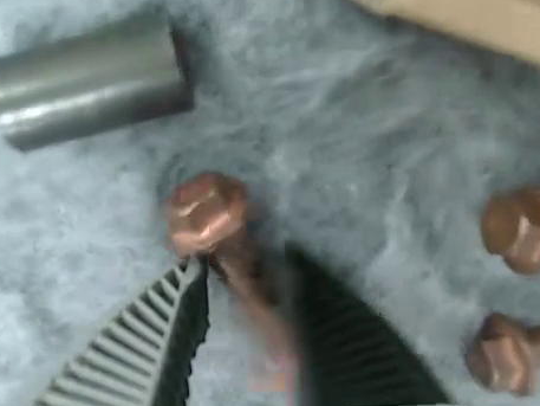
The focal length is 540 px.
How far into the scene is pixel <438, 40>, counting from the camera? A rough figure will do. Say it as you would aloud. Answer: One hundred eleven millimetres
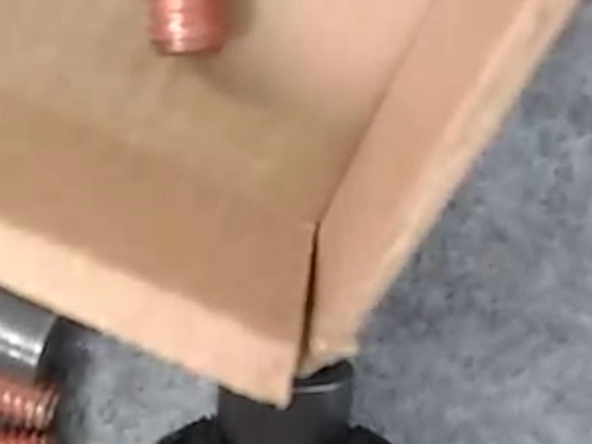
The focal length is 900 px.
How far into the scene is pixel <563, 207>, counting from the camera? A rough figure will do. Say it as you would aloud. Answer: One hundred twenty-five millimetres
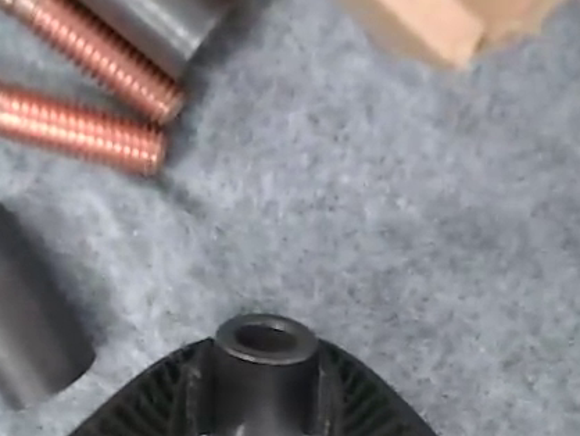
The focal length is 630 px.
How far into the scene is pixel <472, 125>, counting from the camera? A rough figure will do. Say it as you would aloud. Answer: One hundred twenty-two millimetres
